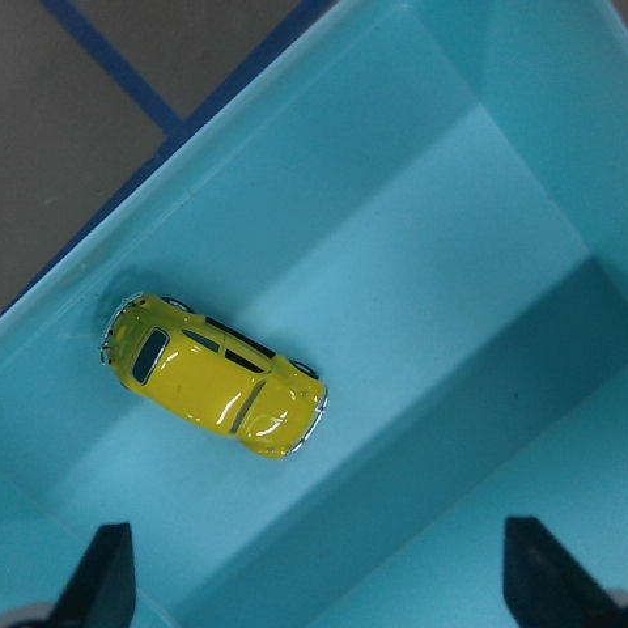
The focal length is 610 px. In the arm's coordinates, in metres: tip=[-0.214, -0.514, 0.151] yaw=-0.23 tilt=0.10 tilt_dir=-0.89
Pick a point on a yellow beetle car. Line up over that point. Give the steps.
Yellow beetle car: pixel (175, 356)
Spot straight below the gripper: (273, 391)
Gap right in the image ≈ -0.044 m
Gap up in the image ≈ 0.021 m
Image right, in the arm's axes = (cos(yaw), sin(yaw)) = (cos(-0.23), sin(-0.23)) = (0.974, -0.228)
Image up, in the arm's axes = (-sin(yaw), cos(yaw)) = (0.228, 0.974)
Move = gap right · image right + gap up · image up = -0.044 · (0.974, -0.228) + 0.021 · (0.228, 0.974) = (-0.038, 0.030) m
New position = tip + move = (-0.214, -0.514) + (-0.038, 0.030) = (-0.252, -0.484) m
Distance to move = √((-0.038)² + 0.030²) = 0.048 m
Lined up before the move (within 0.02 m)? 0.048 ≥ 0.02, so no
